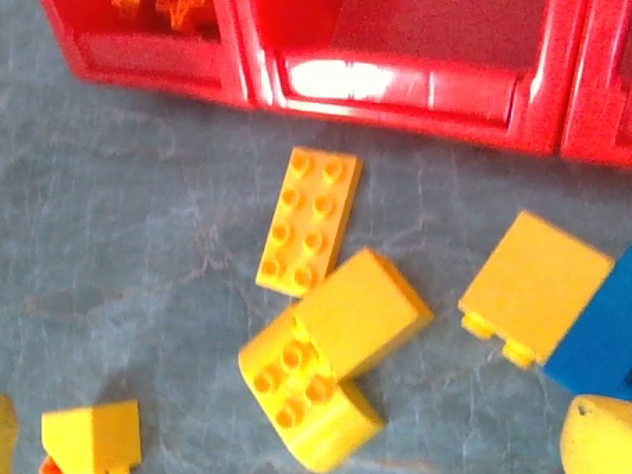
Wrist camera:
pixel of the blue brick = (620, 319)
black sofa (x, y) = no black sofa in this image
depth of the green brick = not visible
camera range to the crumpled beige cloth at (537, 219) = not visible
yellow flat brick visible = true
